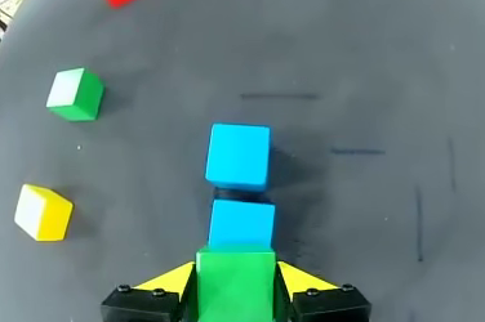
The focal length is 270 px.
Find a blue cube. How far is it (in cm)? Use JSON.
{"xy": [239, 147], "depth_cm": 13.7}
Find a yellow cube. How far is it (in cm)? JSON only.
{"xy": [44, 211], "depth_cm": 14.2}
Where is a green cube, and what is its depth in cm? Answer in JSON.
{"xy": [75, 98], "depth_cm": 15.6}
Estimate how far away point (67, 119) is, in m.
0.19
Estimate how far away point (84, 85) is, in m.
0.16
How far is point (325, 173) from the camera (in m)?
0.16
